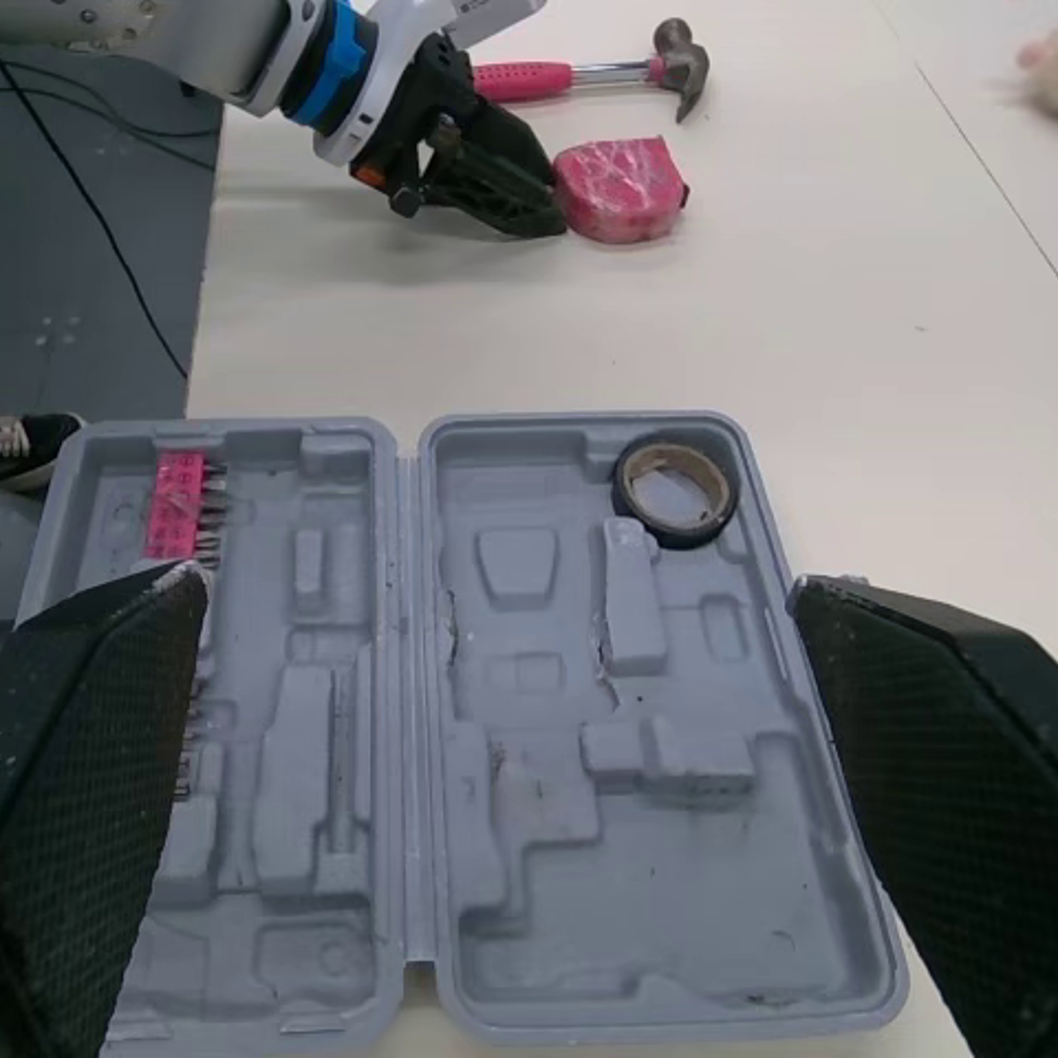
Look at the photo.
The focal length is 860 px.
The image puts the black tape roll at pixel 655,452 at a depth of 31.4 cm.
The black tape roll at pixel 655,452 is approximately 4.4 cm in width.
